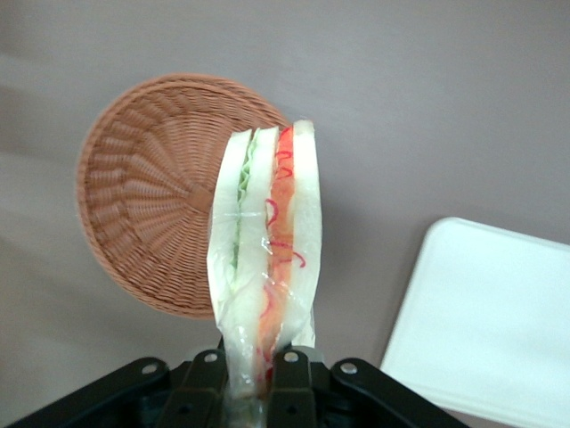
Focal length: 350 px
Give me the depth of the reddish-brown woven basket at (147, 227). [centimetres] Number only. 46.5
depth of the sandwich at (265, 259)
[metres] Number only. 0.139
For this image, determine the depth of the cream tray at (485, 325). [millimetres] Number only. 470
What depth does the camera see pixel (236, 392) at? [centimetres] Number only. 11.6
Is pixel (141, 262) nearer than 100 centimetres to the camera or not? Yes.
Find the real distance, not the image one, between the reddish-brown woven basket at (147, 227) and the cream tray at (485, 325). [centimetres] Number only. 48.0
